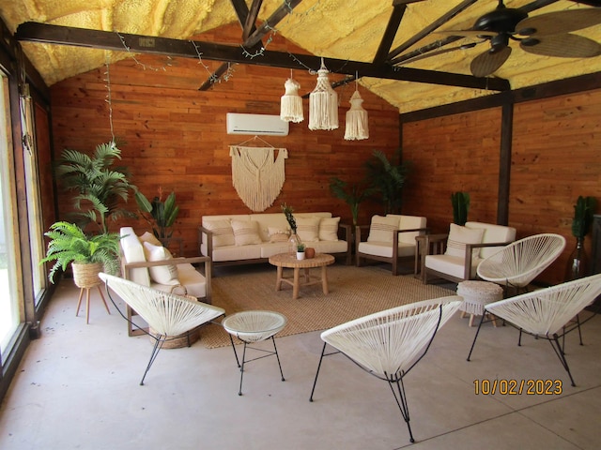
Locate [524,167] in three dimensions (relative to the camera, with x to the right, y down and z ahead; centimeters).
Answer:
(288, -74, 531)

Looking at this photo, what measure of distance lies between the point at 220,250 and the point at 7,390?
316cm

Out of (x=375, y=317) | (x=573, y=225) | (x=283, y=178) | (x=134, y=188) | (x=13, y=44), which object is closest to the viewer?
(x=375, y=317)

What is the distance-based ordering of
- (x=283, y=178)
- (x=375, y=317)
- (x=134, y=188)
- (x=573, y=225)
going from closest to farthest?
(x=375, y=317)
(x=573, y=225)
(x=134, y=188)
(x=283, y=178)

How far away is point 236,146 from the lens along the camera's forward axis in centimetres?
642

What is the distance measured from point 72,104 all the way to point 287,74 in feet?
10.3

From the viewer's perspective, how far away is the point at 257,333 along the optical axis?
8.23 feet

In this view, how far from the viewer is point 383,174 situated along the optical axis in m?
6.87

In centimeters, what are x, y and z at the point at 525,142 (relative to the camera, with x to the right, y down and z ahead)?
(288, -106, 529)

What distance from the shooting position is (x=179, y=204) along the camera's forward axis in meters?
6.21

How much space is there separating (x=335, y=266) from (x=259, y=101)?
9.31ft

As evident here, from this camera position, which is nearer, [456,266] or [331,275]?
[456,266]

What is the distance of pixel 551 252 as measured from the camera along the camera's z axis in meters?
4.00

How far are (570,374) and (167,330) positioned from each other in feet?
8.81

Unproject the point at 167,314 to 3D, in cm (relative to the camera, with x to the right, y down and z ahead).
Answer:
(-83, 56, 260)

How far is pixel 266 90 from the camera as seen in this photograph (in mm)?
6516

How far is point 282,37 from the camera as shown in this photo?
6.45 metres

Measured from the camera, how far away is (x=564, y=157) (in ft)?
15.8

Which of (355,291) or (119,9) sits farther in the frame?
(355,291)

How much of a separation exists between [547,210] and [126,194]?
17.2ft

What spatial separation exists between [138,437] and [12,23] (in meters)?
3.11

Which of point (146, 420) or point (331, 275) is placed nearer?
point (146, 420)

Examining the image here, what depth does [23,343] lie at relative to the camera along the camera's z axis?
10.5ft
